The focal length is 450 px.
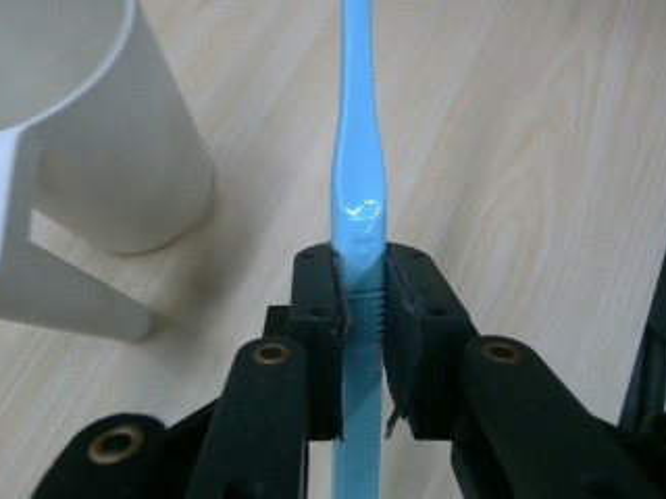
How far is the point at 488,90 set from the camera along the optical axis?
222 mm

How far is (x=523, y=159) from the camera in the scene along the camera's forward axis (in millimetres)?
209

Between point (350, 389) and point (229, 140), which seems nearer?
point (350, 389)

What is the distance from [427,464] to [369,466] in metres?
0.080

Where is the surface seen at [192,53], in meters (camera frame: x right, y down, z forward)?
(-0.074, -0.103, 0.235)

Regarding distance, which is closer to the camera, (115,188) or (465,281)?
(115,188)

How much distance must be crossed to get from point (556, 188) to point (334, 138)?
4.08 inches

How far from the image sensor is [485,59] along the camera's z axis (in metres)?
0.228

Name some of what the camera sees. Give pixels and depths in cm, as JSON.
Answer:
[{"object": "light blue toothbrush", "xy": [356, 156], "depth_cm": 9.3}, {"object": "cup", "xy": [46, 115], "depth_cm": 11.0}]

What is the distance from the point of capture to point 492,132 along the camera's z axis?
21.4 centimetres

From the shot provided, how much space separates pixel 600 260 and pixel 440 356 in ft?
0.504

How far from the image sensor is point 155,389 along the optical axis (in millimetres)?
180

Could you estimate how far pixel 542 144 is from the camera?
0.211 metres

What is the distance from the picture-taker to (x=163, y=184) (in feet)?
0.545

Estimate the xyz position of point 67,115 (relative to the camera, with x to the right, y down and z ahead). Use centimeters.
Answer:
(-6.8, -3.5, 11.4)

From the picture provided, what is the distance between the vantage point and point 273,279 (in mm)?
194

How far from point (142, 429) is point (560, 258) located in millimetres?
184

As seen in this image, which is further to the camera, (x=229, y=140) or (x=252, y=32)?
(x=252, y=32)
